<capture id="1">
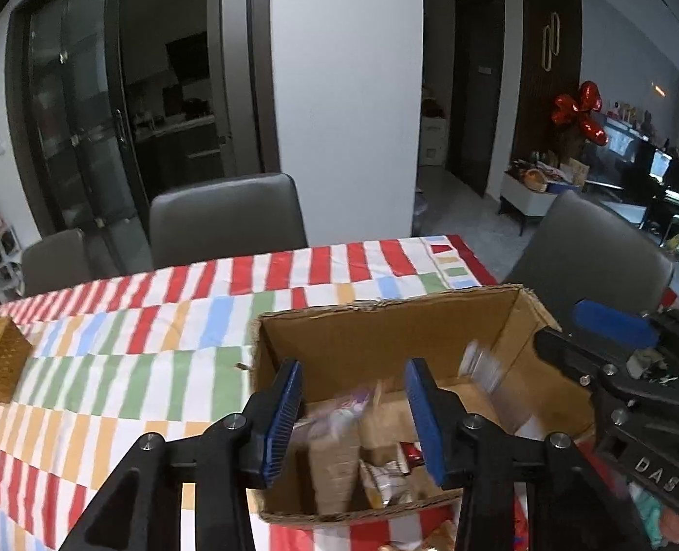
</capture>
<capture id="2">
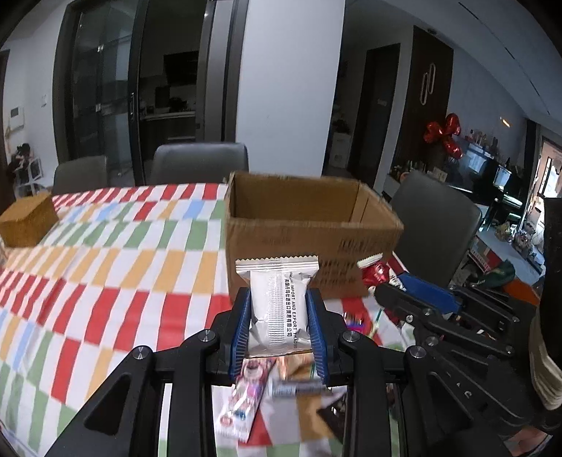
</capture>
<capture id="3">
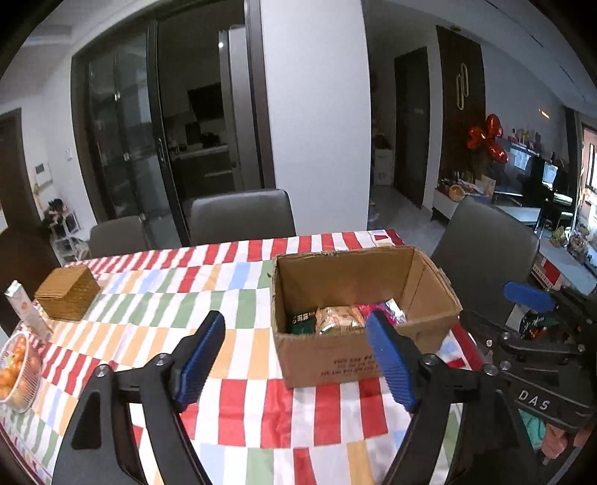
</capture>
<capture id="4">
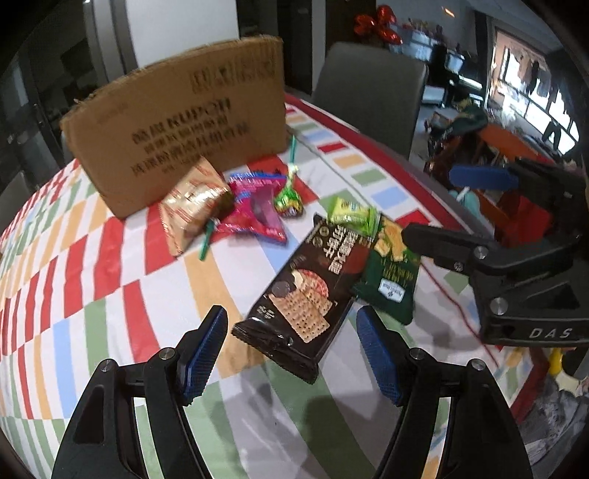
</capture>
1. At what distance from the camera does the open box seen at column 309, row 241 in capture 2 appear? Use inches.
10.2 in
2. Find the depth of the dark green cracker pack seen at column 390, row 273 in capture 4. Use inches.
6.0 in
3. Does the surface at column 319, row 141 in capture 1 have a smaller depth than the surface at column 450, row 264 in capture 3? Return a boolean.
False
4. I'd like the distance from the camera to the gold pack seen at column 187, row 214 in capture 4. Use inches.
6.9 in
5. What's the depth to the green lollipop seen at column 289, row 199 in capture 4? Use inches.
7.7 in
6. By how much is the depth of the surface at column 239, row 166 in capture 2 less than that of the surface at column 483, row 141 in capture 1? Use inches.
63.8 in
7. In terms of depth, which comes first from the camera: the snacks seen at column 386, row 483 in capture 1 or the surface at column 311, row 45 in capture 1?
The snacks seen at column 386, row 483 in capture 1
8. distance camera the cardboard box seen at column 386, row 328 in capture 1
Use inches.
9.4 in
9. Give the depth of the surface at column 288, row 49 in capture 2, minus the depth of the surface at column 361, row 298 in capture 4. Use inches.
34.4 in
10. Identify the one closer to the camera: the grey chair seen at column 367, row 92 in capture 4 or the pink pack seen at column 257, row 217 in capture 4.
The pink pack
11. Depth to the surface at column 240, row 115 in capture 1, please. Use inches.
46.3 in
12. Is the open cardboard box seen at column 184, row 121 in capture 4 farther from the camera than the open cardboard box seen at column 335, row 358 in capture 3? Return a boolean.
False
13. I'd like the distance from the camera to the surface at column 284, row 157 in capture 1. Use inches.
46.3 in
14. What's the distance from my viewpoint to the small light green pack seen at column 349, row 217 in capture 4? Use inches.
7.5 in
